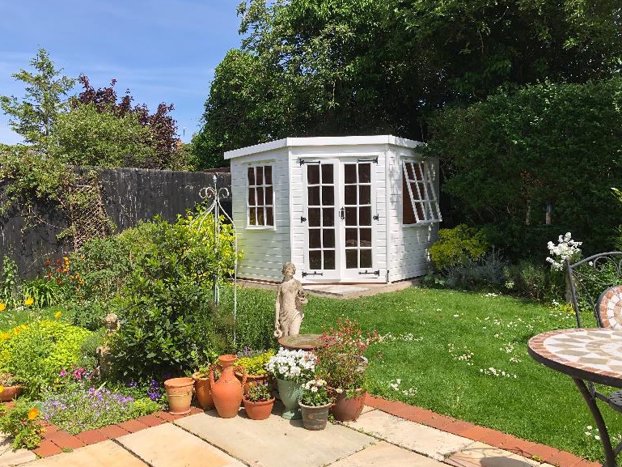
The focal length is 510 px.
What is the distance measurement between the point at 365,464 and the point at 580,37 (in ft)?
31.5

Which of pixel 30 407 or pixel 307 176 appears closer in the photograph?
pixel 30 407

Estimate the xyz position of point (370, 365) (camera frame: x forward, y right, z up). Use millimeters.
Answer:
(4989, 588, -1296)

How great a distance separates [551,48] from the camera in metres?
10.4

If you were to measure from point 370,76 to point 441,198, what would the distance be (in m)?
3.62

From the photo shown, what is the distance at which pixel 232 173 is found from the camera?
34.0 feet

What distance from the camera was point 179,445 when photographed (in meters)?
3.44

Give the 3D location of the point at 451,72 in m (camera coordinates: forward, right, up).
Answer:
(11.22, 3.11, 3.56)

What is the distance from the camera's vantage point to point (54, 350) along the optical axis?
4.65 m

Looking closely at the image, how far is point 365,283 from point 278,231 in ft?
6.02

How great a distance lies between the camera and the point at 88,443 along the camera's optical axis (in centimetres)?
349

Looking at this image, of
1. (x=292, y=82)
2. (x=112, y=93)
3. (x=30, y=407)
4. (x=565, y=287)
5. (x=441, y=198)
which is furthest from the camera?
(x=112, y=93)

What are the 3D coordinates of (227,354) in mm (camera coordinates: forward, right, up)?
(4338, -711, -1036)

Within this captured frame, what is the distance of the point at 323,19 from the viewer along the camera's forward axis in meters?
12.8

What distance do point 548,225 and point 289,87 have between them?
24.8ft

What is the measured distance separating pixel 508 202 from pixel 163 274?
6.64 m

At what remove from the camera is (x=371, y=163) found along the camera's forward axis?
899cm

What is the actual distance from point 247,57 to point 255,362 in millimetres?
13572

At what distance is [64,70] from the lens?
54.6 ft

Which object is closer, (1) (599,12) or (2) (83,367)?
(2) (83,367)

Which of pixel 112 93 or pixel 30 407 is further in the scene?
pixel 112 93

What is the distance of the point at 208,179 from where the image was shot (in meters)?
11.2

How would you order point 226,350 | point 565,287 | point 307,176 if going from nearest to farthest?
point 226,350 < point 565,287 < point 307,176
